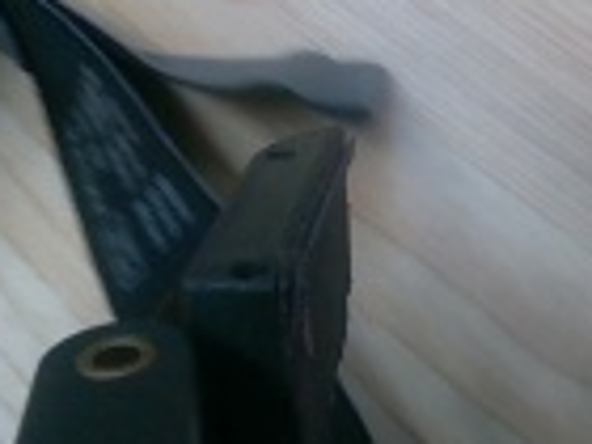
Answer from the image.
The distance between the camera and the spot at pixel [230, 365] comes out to 0.077 m.
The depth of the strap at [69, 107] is 0.154 m.
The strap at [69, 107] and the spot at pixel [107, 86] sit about 0.014 m from each other.
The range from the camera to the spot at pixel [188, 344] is 0.075 m.
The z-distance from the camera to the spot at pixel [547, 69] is 0.157 m.
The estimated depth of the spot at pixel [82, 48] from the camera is 0.143 m.
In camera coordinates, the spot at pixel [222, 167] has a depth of 0.159 m.
